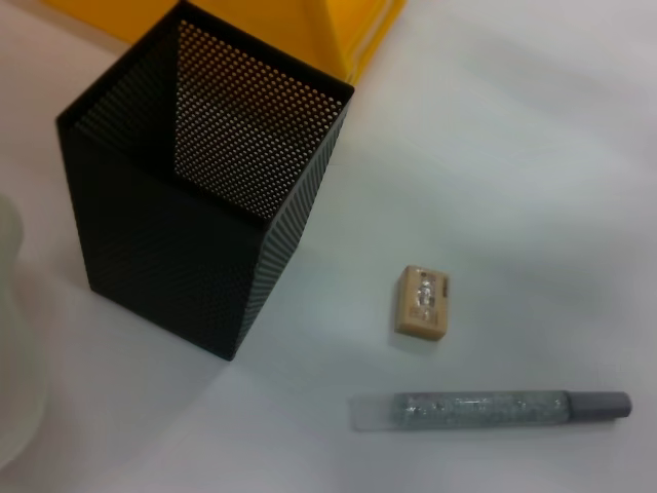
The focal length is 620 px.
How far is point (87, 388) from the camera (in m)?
0.258
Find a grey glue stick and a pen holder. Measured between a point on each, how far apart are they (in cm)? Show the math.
Grey glue stick: pixel (488, 410), depth ~ 28.0 cm
Pen holder: pixel (196, 205), depth ~ 19.4 cm
Gap across the image ~ 14.1 cm
Depth gap = 28.0 - 19.4 = 8.6 cm
Total distance = sqrt(gap across the image**2 + depth gap**2) = sqrt(14.1**2 + 8.6**2) = 16.5 cm
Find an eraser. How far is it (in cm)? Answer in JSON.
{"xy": [423, 302], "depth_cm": 29.6}
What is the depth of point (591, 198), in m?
0.371
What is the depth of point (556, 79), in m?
0.419
